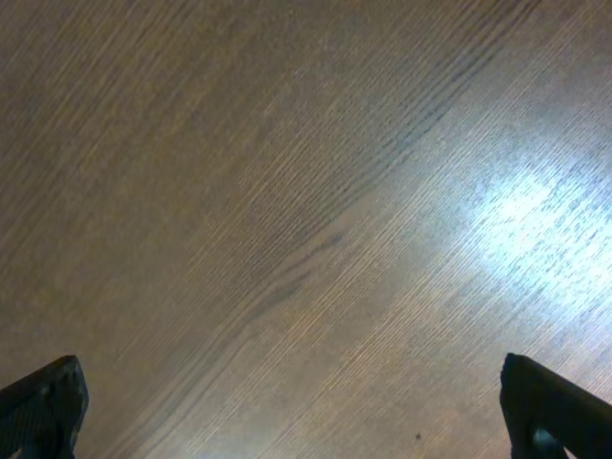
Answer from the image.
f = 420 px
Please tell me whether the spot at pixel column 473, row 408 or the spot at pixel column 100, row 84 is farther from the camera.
the spot at pixel column 473, row 408

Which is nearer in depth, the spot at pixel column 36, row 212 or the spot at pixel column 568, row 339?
the spot at pixel column 36, row 212

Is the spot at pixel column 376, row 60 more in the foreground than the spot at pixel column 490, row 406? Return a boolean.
true

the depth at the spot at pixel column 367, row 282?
approximately 30.8 centimetres

